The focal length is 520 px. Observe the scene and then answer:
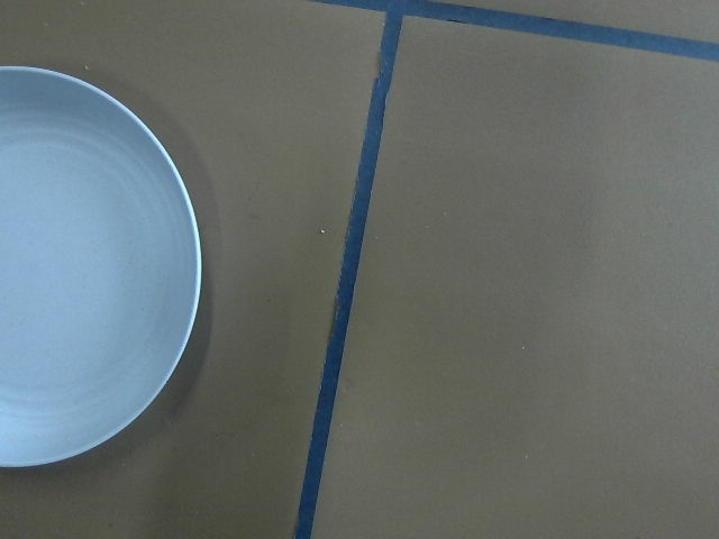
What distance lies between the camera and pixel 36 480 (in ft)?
1.060

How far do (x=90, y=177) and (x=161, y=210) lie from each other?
0.050 meters

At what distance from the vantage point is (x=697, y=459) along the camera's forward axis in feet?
0.999

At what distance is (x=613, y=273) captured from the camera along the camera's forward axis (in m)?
0.306

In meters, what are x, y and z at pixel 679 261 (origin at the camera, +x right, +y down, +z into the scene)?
(0.187, -0.004, 0.304)

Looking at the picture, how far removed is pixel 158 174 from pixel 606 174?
10.34 inches

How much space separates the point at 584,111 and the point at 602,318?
0.122 meters

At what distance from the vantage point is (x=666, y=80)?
11.94 inches

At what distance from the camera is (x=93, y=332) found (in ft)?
1.032

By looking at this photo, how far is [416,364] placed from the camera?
312mm

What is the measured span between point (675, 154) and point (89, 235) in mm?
353

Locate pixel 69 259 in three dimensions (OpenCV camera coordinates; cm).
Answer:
(-17.8, -0.5, 31.6)

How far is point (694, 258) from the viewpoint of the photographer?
304mm

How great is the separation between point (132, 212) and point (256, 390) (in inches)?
5.16

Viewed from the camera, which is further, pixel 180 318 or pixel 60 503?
pixel 60 503

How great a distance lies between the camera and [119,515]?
12.61 inches

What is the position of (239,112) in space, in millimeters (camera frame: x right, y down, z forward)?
(-73, -94, 315)

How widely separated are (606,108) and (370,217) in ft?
0.500

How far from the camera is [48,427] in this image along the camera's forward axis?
306 millimetres
